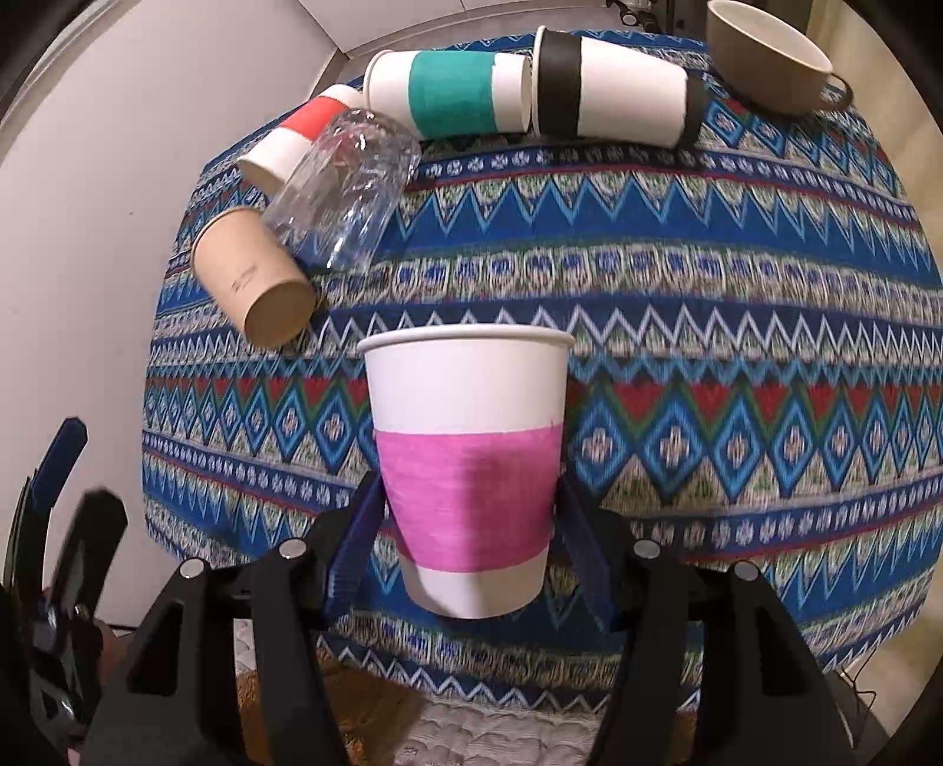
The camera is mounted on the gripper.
How wide should I open the fingers to get around the pink-banded paper cup seen at [466, 402]? Answer in cm. Roughly is fine.
about 6cm
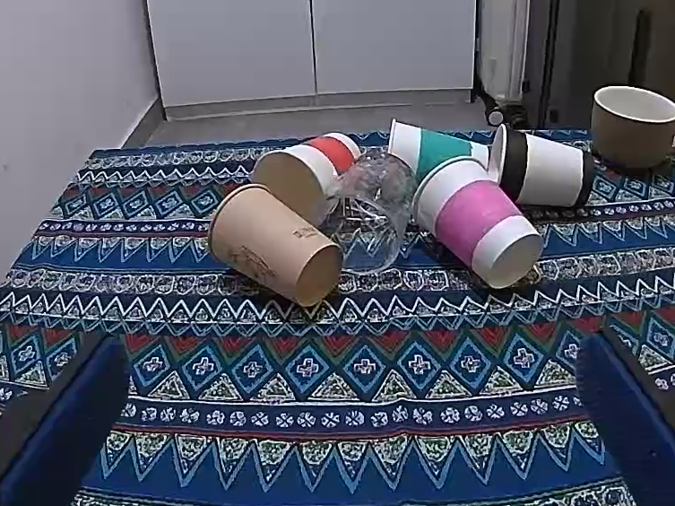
How wide should I open the fingers to get around the brown cup seen at [256, 235]? Answer in cm. Roughly is fine.
about 6cm
